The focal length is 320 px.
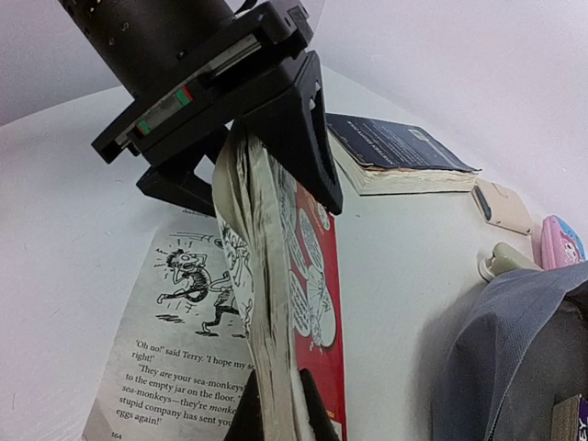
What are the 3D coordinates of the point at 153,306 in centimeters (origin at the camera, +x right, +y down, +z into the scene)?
(-8.2, 5.2, 17.8)

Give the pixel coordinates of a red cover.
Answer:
[318,302]

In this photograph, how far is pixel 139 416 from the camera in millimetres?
131

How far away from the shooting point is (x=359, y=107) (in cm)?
49.6

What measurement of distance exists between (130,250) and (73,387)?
101mm

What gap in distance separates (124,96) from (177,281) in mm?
275

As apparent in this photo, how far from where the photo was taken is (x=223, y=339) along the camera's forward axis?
177mm

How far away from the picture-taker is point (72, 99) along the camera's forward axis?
319 millimetres

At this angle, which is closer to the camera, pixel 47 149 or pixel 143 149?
pixel 143 149

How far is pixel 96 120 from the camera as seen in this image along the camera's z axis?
291 mm

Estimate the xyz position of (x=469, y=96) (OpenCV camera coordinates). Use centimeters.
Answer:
(35.1, -24.1, 51.1)

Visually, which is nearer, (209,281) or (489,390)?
(489,390)

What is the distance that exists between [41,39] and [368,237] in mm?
410

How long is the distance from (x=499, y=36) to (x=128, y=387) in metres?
0.694

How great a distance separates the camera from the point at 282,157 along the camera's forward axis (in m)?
0.119

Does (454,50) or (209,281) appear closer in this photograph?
(209,281)

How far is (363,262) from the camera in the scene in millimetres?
253

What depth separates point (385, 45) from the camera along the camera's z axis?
1.863 feet
